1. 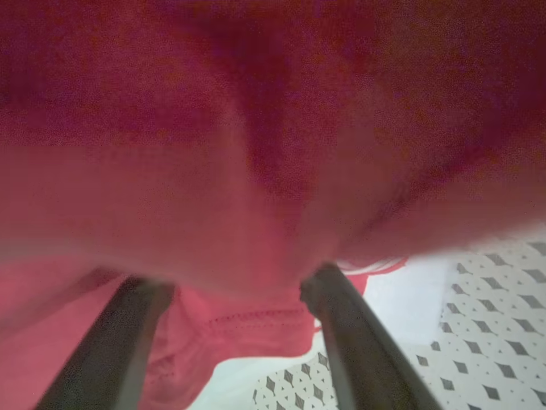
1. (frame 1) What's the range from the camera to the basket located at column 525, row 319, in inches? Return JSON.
{"answer_in": 4.9}
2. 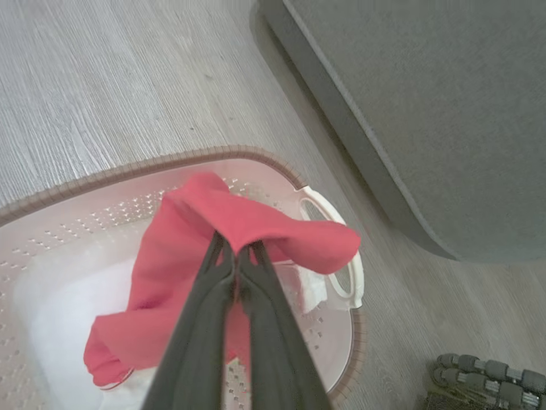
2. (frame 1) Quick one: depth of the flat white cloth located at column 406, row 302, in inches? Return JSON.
{"answer_in": 6.5}
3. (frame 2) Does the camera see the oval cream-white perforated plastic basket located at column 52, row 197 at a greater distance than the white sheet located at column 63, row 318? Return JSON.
{"answer": false}
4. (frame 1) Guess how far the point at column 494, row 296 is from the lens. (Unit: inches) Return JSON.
{"answer_in": 5.3}
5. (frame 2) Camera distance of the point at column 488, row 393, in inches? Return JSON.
{"answer_in": 13.0}
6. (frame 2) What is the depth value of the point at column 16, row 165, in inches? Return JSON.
{"answer_in": 11.7}
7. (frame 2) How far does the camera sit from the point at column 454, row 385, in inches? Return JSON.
{"answer_in": 14.7}
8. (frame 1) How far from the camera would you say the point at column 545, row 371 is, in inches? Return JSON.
{"answer_in": 4.7}
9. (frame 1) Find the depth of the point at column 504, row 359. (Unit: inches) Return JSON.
{"answer_in": 5.3}
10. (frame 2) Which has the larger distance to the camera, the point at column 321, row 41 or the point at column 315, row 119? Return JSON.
{"answer": "point at column 315, row 119"}
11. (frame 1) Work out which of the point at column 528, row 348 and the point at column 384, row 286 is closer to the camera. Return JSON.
{"answer": "point at column 528, row 348"}
